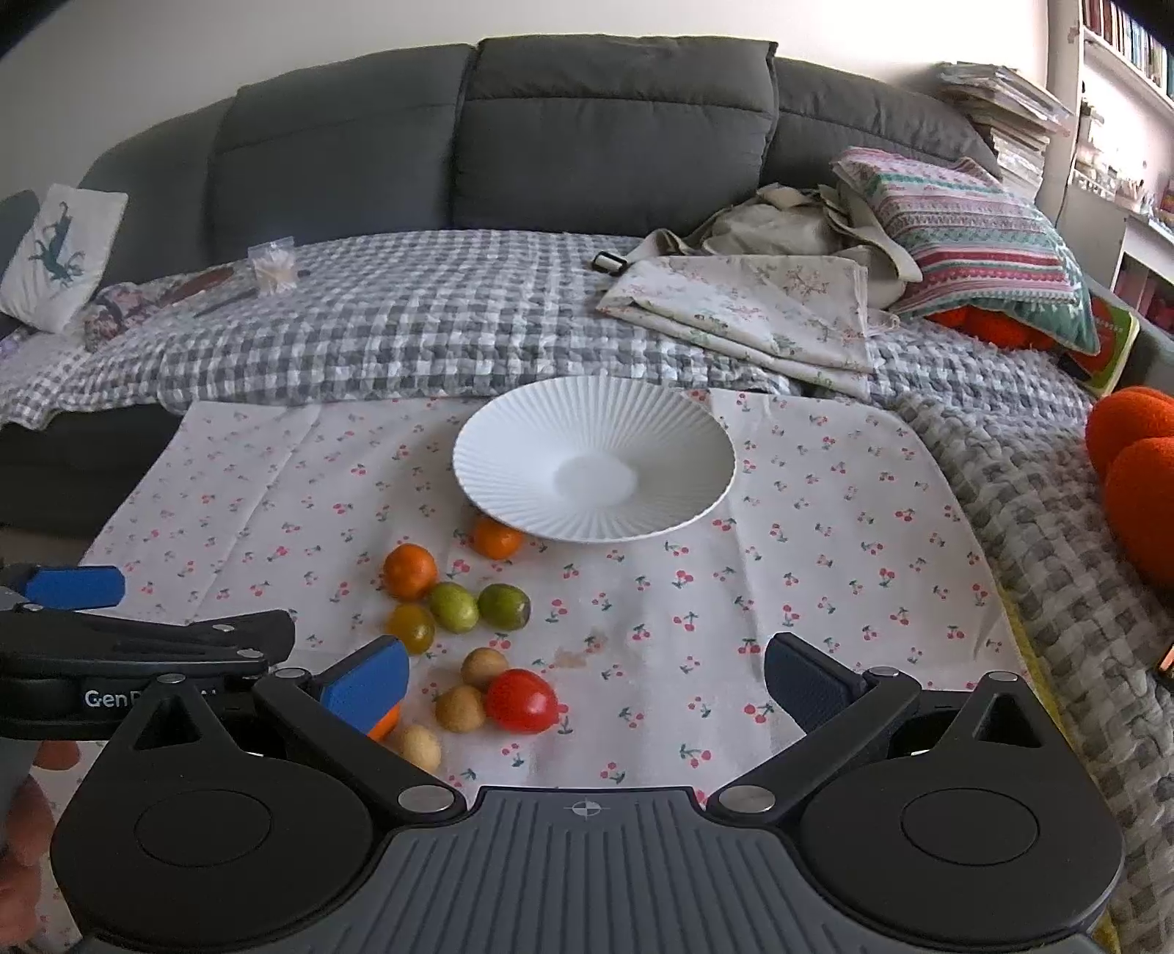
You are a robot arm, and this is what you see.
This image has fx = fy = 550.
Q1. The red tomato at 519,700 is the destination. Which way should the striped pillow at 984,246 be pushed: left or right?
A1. left

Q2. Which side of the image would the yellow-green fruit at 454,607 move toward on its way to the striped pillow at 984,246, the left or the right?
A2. right

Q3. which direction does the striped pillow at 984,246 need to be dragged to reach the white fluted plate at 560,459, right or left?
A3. left

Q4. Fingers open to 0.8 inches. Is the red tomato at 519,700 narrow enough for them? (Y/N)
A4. N.

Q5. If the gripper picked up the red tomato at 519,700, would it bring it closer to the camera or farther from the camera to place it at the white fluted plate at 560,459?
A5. farther

